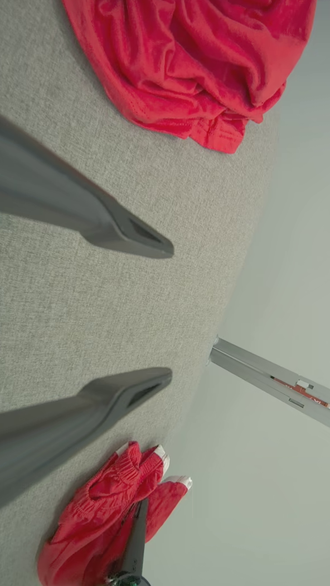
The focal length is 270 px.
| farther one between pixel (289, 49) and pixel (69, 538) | pixel (69, 538) |
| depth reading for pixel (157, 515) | 313 mm |
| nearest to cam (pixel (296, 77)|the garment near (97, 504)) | the garment near (97, 504) |
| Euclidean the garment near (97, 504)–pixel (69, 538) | 41 mm |
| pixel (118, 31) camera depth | 161 mm |
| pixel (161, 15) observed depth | 167 mm |
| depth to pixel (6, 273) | 176 mm |
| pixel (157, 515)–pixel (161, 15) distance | 465 mm |
